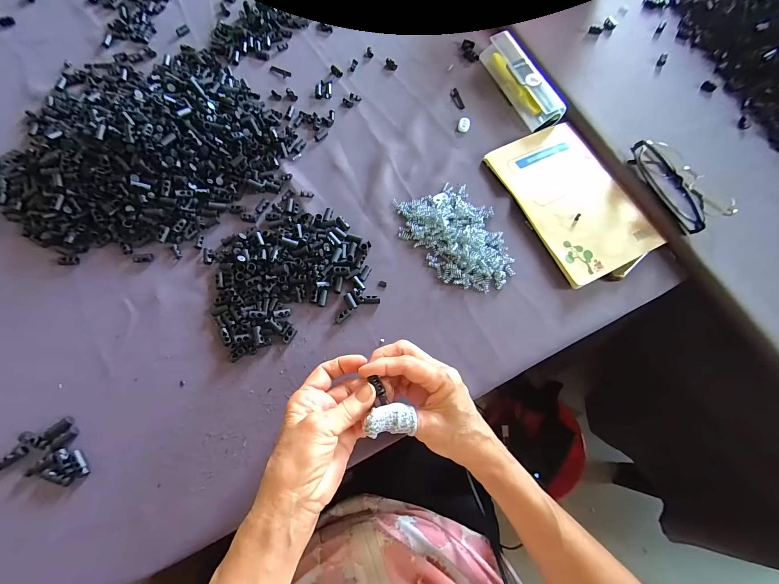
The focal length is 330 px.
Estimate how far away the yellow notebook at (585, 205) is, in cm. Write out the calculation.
Opposite edges: (523, 137), (626, 274)
Real size ≈ 21.6 cm
Size in the image = √((626 - 523)² + (274 - 137)²) = 171 px
Distance from the camera = focal length × real size / size in the image = 330 × 21.6 / 171 = 41.7 cm
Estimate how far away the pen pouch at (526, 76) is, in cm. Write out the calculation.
Opposite edges: (490, 37), (555, 124)
Real size ≈ 15.2 cm
Size in the image = √((555 - 490)² + (124 - 37)²) = 109 px
Distance from the camera = focal length × real size / size in the image = 330 × 15.2 / 109 = 46.0 cm
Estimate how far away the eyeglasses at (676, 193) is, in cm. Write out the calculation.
Opposite edges: (637, 141), (728, 217)
Real size ≈ 14.6 cm
Size in the image = √((728 - 637)² + (217 - 141)²) = 119 px
Distance from the camera = focal length × real size / size in the image = 330 × 14.6 / 119 = 40.5 cm
